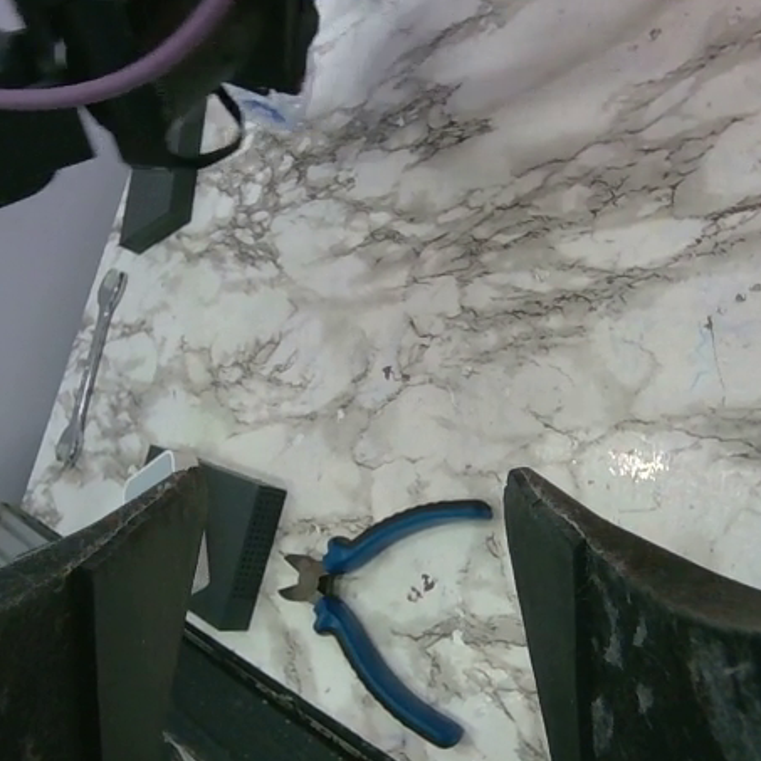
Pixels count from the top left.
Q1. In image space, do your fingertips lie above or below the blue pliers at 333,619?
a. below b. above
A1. b. above

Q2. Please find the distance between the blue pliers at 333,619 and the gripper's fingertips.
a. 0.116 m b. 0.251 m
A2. b. 0.251 m

